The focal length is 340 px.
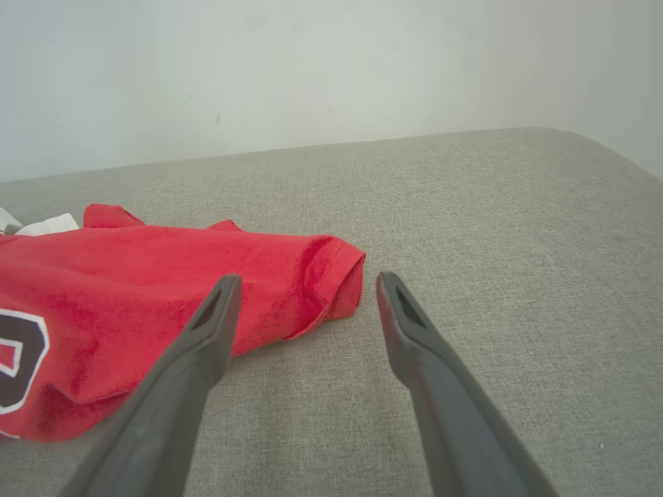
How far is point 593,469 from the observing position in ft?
0.451

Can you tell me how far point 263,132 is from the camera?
56.3cm

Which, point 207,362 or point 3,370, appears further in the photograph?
point 3,370

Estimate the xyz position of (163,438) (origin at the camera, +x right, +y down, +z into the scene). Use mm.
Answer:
(-31, 35, 58)

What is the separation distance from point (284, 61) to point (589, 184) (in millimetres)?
417

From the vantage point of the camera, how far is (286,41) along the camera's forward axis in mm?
492

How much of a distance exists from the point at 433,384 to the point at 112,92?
0.623 m

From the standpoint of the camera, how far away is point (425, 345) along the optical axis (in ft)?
0.261

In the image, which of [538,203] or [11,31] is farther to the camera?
[11,31]

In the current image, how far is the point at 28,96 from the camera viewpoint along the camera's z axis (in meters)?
0.503

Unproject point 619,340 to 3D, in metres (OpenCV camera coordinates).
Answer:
(0.158, 0.051, 0.182)

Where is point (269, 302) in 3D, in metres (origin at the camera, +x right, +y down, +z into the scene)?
(-0.033, 0.029, 0.176)

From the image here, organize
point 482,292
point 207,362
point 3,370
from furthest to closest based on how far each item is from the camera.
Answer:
point 482,292, point 3,370, point 207,362

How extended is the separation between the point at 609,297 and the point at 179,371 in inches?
9.57

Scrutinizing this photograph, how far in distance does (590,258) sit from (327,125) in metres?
0.431

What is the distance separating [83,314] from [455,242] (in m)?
0.230

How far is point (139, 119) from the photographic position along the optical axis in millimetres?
537

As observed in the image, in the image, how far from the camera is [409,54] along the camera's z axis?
51.3cm

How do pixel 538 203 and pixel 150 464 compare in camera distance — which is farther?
pixel 538 203

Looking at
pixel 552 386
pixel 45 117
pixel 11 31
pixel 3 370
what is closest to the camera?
pixel 3 370

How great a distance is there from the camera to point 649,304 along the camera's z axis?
20.0cm

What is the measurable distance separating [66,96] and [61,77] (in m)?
0.026

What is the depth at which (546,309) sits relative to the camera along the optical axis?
0.198 meters
